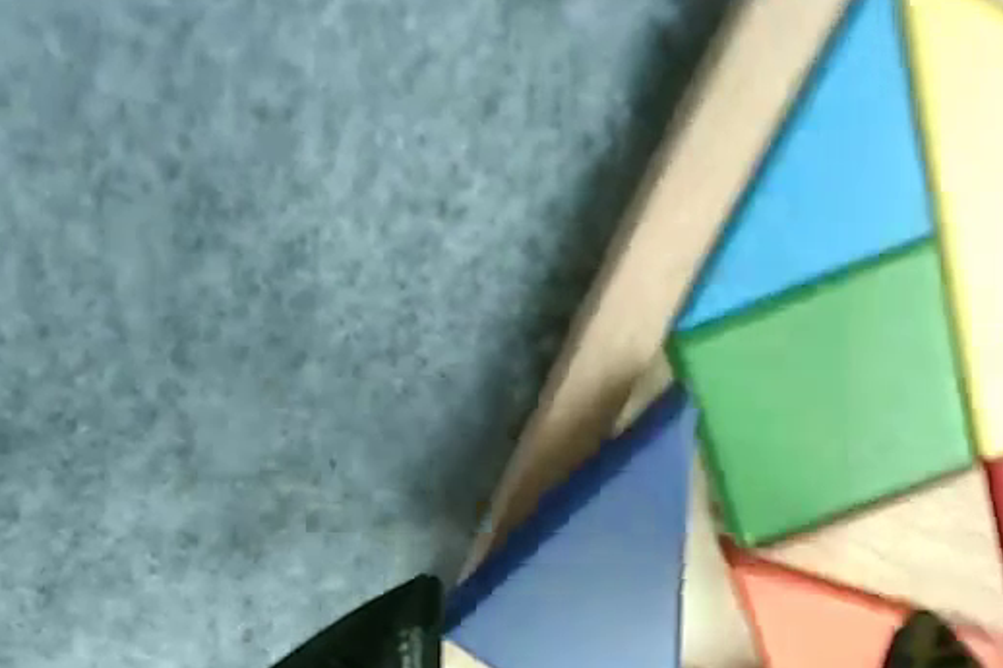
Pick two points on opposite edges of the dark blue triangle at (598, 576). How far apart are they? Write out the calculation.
Physical size ≈ 2.9 cm
Endpoints: (474, 569), (681, 581)
Size in the image = √((681 − 474)² + (581 − 569)²) = 207 px
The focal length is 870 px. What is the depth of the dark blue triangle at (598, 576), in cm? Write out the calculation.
Distance from the camera = focal length × physical size ÷ size in the image = 870 × 2.9 ÷ 207 = 12.2 cm
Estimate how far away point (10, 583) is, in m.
0.133
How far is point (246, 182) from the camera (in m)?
0.112
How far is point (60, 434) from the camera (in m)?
0.124
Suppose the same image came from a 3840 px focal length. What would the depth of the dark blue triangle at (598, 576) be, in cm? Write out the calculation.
Distance from the camera = focal length × physical size ÷ size in the image = 3840 × 2.9 ÷ 207 = 53.8 cm
